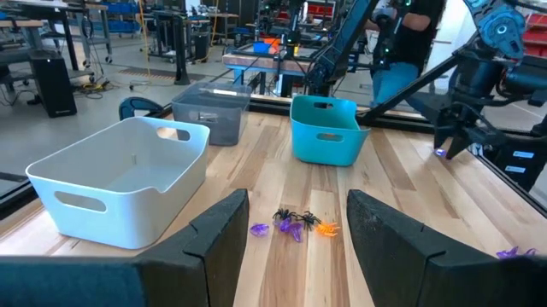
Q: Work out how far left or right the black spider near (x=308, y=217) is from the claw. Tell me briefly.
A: Maybe 34 mm right.
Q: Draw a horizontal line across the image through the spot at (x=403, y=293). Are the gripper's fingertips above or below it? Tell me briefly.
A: In the image, the gripper's fingertips are above the spot at (x=403, y=293).
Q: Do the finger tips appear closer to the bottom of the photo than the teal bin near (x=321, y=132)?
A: Yes.
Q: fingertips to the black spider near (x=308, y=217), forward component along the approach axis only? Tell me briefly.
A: Something like 226 mm.
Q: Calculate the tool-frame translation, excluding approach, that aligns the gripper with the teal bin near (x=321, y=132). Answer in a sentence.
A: The gripper should go 67 mm right and 68 mm down.
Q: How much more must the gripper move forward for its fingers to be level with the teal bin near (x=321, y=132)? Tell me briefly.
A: 361 mm more.
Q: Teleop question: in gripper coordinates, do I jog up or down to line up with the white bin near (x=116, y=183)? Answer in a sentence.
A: It's down in the gripper's frame.
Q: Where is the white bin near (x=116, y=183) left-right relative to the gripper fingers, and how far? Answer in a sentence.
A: It's 246 mm left.
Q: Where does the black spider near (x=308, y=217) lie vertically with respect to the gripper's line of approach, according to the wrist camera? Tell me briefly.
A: Just 150 mm down.
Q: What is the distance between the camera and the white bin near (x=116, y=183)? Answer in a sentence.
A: It's about 406 mm away.
